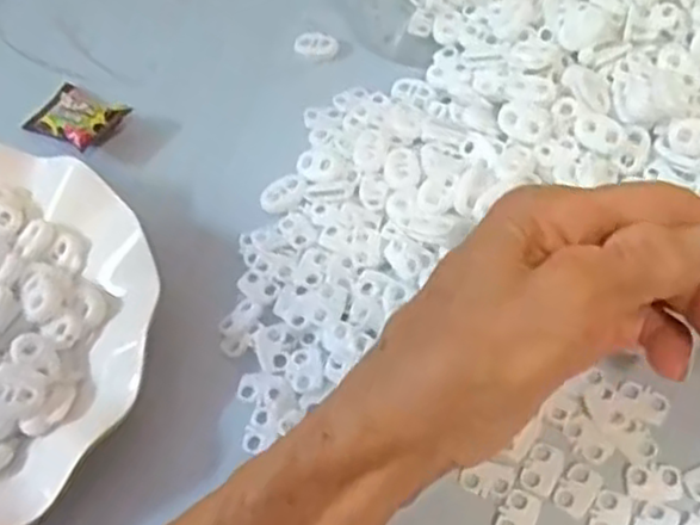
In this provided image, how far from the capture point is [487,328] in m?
0.227

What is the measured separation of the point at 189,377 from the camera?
336 mm

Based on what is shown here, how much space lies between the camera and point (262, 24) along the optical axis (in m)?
0.446

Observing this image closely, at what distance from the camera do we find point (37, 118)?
0.417 m

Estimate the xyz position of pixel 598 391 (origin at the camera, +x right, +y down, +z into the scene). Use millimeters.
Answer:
(90, 47, 303)

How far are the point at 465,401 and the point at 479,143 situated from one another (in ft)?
0.532

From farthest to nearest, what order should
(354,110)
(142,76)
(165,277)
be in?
1. (142,76)
2. (354,110)
3. (165,277)

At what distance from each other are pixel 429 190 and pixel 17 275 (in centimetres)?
16.9

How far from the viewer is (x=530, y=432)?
300 millimetres

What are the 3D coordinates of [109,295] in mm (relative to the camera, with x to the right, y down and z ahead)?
(-94, 13, 337)

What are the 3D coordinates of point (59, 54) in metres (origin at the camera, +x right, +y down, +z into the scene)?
(-0.151, -0.108, 0.447)

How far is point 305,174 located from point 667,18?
17.3cm

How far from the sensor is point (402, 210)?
352 mm

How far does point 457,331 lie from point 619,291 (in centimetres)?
4.7

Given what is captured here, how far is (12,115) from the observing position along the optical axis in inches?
16.53

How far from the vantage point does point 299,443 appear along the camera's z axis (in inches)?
9.39

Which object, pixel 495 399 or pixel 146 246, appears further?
pixel 146 246

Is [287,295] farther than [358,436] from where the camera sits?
Yes

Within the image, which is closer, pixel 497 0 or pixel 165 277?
pixel 165 277

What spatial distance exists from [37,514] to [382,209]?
173mm

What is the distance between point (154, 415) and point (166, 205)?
0.309ft

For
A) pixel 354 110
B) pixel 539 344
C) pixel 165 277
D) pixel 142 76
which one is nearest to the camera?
pixel 539 344

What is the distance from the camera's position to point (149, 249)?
1.128ft
